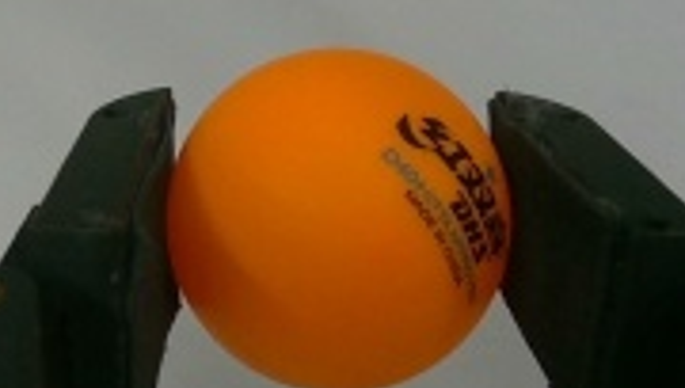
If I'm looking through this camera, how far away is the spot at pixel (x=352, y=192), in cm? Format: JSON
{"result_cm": 7.2}
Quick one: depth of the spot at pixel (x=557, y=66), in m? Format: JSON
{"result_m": 0.196}
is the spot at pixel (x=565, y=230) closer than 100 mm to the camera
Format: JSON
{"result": true}
